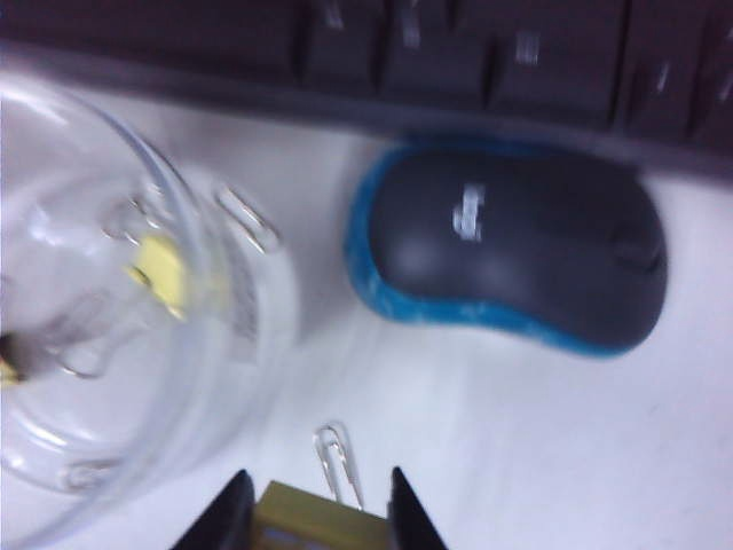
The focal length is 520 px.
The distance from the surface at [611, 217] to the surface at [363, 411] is 92 mm.
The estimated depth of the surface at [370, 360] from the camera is 165 mm.
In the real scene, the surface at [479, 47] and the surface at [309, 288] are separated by 90 mm, point to point.
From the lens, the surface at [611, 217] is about 142 mm away.
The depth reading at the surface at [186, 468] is 158 mm.
